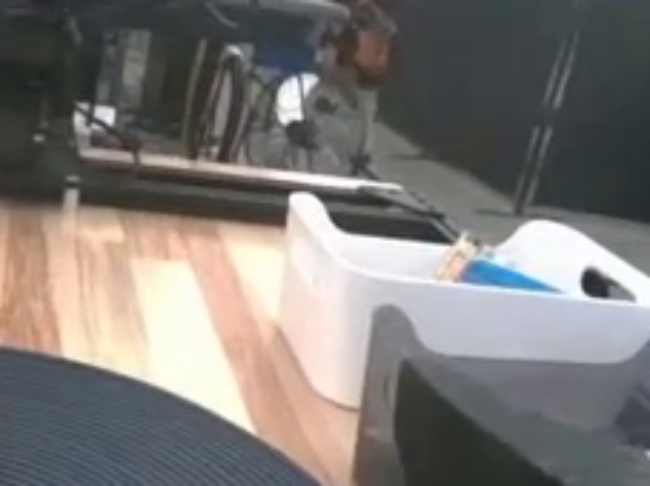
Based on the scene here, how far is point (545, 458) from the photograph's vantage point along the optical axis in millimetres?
85

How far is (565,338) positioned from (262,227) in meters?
0.314

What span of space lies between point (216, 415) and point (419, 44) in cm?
442.1

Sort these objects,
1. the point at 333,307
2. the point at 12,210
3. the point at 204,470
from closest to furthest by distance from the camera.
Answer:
the point at 204,470, the point at 333,307, the point at 12,210

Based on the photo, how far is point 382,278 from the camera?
48.3cm

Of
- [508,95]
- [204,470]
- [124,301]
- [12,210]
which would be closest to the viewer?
[204,470]

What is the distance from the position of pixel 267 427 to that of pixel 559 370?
14.9 centimetres

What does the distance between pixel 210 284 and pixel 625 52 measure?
368.1 cm

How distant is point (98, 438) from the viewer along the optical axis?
41.9cm

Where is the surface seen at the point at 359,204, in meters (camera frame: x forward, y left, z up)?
(0.853, -0.026, 0.034)

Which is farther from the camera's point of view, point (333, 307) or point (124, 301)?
point (124, 301)

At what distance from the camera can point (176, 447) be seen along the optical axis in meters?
0.432

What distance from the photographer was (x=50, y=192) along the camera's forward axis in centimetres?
71.1

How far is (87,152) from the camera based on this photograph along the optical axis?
2.499ft

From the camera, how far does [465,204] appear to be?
4066 mm

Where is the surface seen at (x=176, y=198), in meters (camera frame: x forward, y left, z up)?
(0.752, 0.121, 0.036)

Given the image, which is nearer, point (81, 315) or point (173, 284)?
point (81, 315)

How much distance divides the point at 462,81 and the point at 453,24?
272 millimetres

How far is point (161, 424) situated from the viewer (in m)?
0.447

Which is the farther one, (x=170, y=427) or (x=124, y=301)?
(x=124, y=301)

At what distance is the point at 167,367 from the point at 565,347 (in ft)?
0.675

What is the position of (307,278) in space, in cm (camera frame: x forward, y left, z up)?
(54.1, 1.2, -2.0)

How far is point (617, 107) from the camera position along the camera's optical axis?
409.9cm
